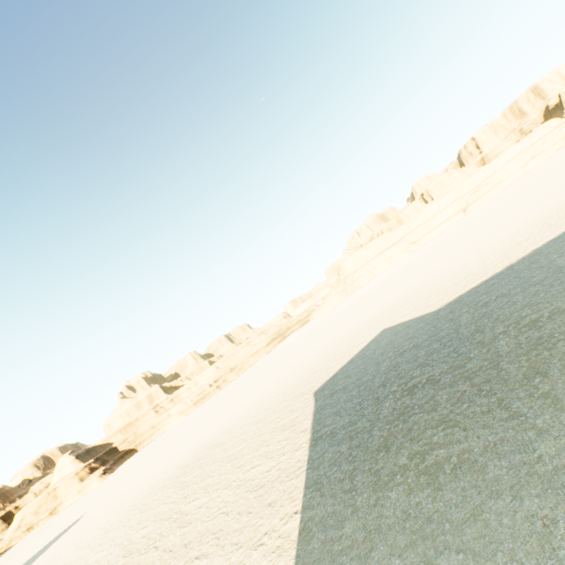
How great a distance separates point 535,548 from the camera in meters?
3.34

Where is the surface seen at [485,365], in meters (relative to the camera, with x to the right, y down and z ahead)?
(5.33, 2.17, 7.43)

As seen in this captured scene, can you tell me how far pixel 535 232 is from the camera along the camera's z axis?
16.0 m

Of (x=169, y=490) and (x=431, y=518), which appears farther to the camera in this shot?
(x=169, y=490)

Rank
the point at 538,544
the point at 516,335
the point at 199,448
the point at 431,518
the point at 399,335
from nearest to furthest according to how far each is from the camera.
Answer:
the point at 538,544
the point at 431,518
the point at 516,335
the point at 399,335
the point at 199,448

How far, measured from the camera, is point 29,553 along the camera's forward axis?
3177 centimetres

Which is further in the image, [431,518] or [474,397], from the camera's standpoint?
[474,397]

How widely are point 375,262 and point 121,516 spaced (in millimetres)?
73473

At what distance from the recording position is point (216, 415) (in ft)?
117

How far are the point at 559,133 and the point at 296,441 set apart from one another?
98981mm

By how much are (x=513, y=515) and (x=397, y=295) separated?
2592cm

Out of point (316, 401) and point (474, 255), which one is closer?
point (316, 401)

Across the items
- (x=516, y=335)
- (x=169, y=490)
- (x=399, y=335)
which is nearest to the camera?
(x=516, y=335)

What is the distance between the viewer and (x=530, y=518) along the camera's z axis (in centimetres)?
365

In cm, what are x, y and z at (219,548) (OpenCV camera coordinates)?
(-173, 728, 773)

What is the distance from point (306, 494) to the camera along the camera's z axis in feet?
24.1

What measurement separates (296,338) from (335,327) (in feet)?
125

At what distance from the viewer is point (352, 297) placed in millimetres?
64062

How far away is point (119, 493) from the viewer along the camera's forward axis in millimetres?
28688

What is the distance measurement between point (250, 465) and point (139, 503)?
13052 mm

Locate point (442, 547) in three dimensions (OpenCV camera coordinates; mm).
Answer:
(2280, 3775, 4020)

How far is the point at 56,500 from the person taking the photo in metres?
54.2

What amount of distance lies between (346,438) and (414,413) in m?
2.34
